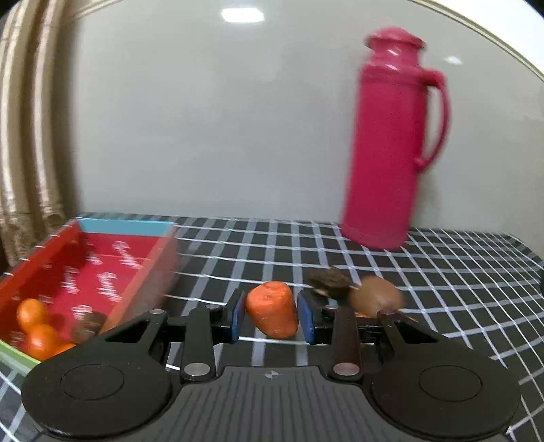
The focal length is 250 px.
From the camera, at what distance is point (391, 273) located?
343 millimetres

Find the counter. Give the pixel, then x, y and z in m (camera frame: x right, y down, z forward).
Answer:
(441, 272), at (0.277, 0.061, 0.343)

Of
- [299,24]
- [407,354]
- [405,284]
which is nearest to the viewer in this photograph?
[407,354]

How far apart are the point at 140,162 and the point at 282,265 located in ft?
1.27

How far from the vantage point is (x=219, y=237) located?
0.42 meters

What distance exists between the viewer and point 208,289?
0.29 m

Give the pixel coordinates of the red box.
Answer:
(44, 253)

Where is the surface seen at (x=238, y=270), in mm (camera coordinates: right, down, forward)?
(-45, 47, 334)

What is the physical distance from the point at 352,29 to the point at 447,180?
1.280ft

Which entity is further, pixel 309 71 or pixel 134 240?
pixel 309 71

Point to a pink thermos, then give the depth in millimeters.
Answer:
(391, 142), 339 millimeters

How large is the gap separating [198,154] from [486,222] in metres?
0.74

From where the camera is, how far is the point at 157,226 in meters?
0.32

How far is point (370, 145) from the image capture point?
1.179 feet

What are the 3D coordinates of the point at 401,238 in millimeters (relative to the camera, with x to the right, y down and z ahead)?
(230, 7, 408)

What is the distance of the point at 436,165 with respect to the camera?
45.9 centimetres

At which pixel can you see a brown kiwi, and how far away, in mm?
(374,299), 231 mm

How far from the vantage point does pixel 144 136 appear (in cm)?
46.4

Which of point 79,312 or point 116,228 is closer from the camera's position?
point 79,312

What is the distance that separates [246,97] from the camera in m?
0.43

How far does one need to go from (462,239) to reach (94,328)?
0.66 meters
